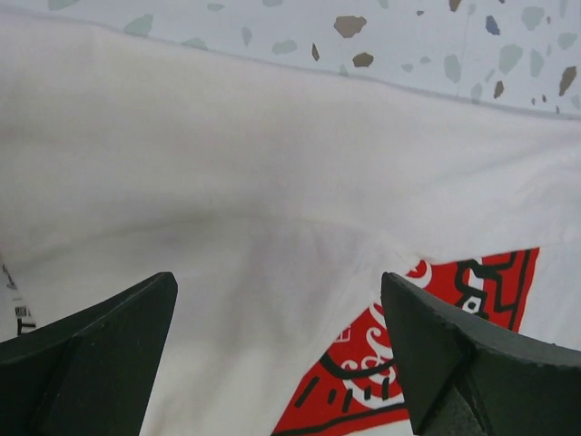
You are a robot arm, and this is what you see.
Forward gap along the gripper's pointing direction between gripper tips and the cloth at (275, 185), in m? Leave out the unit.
0.074
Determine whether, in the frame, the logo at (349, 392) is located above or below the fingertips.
Below.
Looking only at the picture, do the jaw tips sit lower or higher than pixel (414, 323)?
Higher.
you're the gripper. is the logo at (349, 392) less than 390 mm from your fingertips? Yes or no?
Yes.
